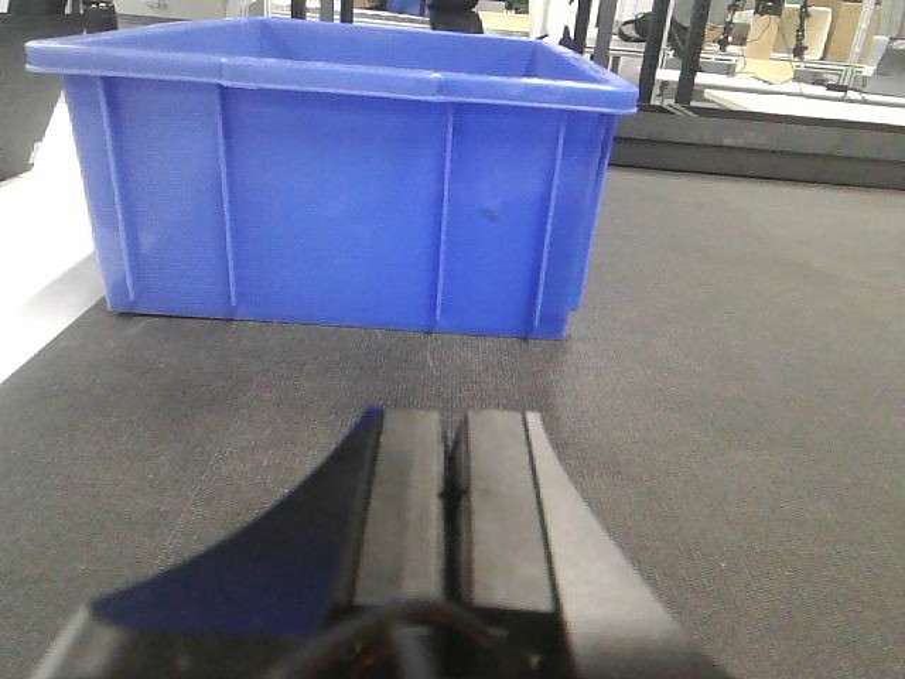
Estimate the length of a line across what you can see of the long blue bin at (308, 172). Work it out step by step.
Actual size ≈ 32.2 cm
Endpoints: (80, 158), (600, 190)
Size in the image = √((600 − 80)² + (190 − 158)²) = 521 px
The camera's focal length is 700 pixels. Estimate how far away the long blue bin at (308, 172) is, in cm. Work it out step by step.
Depth = focal length × actual size / size in the image = 700 × 32.2 / 521 = 43.3 cm
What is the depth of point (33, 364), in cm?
41.4
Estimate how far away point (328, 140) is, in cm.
42.2
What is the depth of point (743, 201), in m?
0.895
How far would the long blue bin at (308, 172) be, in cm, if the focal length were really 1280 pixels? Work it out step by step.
Depth = focal length × actual size / size in the image = 1280 × 32.2 / 521 = 79.1 cm
